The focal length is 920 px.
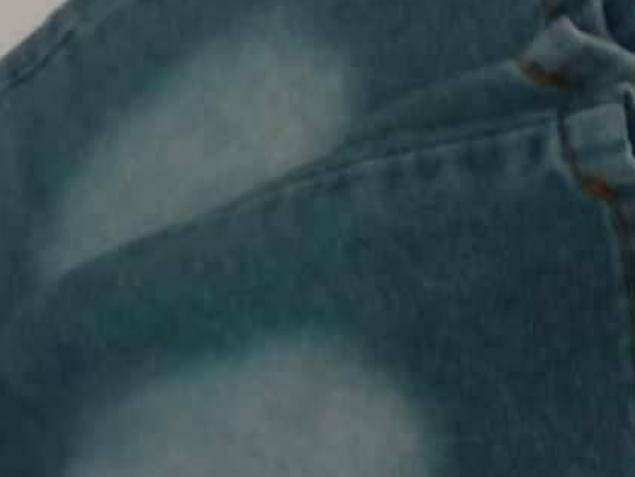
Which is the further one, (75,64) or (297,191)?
(75,64)

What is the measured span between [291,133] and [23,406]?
0.495ft

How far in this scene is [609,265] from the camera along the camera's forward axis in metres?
0.23

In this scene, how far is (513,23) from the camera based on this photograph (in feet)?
0.86

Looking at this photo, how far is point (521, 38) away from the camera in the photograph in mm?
260

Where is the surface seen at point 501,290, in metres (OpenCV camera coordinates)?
(0.049, 0.014, 0.243)

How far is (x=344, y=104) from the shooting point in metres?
0.30

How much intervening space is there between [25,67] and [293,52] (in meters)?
0.17

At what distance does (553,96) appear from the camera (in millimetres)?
246

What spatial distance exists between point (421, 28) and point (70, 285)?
0.503 ft

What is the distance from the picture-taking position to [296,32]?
32.2 cm

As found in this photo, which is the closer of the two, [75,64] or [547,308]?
[547,308]

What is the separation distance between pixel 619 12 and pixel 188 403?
182mm

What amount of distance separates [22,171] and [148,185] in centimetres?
9.0

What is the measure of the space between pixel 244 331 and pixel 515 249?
9.7 cm

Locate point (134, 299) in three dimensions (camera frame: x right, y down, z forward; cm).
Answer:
(-6.2, 2.1, 31.7)

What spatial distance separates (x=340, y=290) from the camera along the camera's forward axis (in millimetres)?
272

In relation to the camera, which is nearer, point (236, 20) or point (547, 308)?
point (547, 308)

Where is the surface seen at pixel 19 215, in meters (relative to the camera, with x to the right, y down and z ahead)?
(-0.131, -0.010, 0.413)

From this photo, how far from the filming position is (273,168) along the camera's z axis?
313 mm

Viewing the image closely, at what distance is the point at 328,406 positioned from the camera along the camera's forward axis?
0.899 feet
